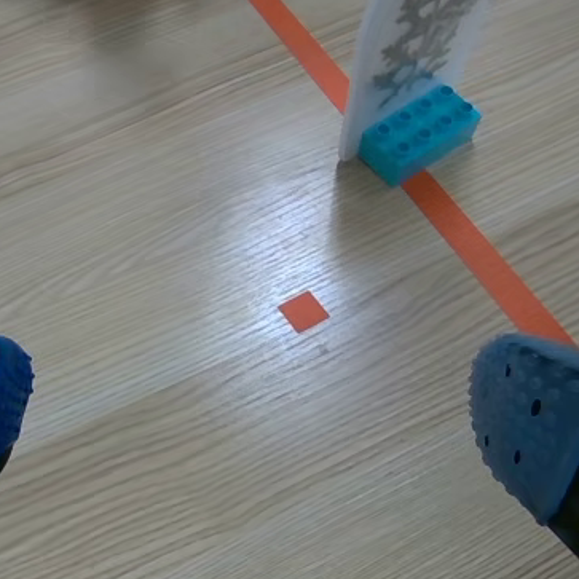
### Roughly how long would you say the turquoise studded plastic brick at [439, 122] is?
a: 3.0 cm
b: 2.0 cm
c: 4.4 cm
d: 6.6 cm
d

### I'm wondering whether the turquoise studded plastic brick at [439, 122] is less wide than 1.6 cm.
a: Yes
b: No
b

